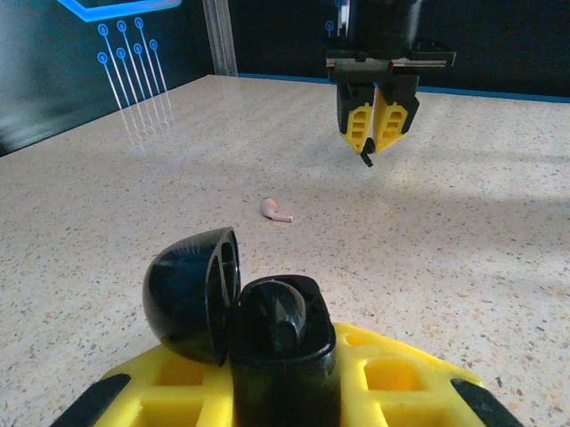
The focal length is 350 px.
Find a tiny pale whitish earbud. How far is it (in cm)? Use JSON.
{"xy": [268, 204], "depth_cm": 30.6}
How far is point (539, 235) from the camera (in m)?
0.265
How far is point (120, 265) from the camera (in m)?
0.272
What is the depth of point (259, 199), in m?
0.336
